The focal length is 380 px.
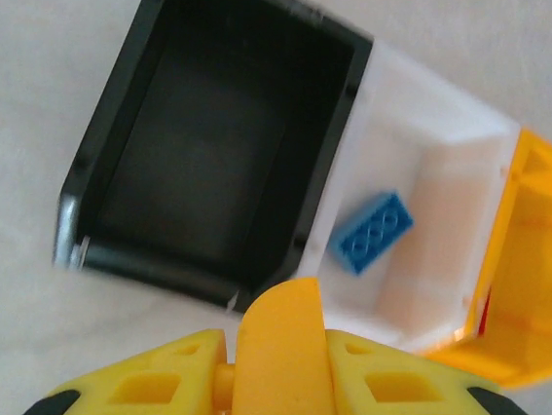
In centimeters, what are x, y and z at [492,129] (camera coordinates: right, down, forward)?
(14.3, -5.2, 25.3)

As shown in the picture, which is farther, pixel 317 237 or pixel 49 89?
pixel 49 89

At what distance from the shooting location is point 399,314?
11.03 inches

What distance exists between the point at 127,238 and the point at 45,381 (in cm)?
10.3

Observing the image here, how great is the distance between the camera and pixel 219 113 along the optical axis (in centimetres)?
26.2

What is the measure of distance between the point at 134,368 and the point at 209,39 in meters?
0.23

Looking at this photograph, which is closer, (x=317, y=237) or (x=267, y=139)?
(x=317, y=237)

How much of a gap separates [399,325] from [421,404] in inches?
9.16

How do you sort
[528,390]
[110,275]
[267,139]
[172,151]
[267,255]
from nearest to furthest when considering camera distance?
1. [110,275]
2. [267,255]
3. [172,151]
4. [267,139]
5. [528,390]

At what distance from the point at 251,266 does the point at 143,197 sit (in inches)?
3.29

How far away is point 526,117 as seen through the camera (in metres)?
0.36

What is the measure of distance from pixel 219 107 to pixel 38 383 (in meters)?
0.21

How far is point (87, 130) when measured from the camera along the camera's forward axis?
0.17 meters

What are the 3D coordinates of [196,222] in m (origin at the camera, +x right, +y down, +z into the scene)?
(-0.054, 0.010, 0.258)

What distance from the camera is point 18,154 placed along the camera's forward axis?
0.23 m

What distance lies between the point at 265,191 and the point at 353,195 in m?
0.07

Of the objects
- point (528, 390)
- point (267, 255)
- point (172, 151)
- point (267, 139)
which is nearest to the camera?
point (267, 255)

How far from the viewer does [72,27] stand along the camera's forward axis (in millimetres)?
236

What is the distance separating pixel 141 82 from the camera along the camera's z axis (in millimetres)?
209

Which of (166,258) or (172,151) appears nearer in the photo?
(166,258)

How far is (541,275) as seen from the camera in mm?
318

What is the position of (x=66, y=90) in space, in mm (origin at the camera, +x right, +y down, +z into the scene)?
(-132, -74, 236)

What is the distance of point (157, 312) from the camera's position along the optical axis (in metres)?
0.26
